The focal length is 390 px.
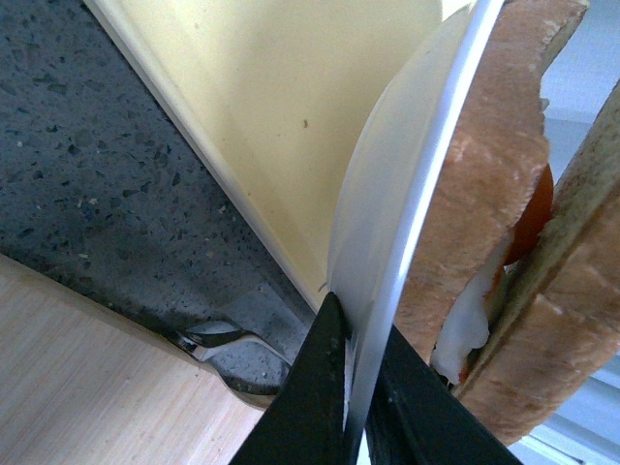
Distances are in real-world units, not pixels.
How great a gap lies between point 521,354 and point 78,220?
0.11 m

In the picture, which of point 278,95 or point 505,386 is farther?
point 278,95

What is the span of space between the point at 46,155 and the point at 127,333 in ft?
0.14

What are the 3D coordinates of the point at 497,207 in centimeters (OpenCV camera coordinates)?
(3.4, -0.6, 7.0)

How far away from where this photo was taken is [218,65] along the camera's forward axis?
0.338ft

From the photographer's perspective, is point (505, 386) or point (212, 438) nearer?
point (505, 386)

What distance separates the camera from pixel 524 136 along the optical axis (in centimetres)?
6.8

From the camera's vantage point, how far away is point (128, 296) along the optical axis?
0.340ft

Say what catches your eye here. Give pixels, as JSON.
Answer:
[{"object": "plate", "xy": [387, 243]}]

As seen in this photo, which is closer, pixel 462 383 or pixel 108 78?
pixel 108 78

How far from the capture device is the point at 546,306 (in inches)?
3.24

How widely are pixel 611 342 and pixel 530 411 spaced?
3.0cm

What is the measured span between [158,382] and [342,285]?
61 mm

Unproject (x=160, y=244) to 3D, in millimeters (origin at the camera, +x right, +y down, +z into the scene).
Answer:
(-41, 2, 106)

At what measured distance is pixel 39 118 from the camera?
0.240 feet

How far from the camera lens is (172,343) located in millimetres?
117

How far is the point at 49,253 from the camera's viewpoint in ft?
0.27

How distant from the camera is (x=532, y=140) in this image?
0.223 feet
